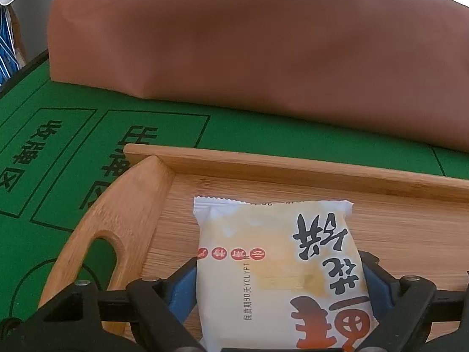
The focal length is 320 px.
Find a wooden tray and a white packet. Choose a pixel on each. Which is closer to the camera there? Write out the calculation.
Wooden tray: pixel (437, 228), depth: about 21.2 cm
White packet: pixel (280, 274), depth: about 13.2 cm
Compare the depths: 13.2 < 21.2
Closer: white packet
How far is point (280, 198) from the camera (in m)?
0.217
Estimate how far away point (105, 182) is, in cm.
22.7
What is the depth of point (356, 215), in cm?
21.3
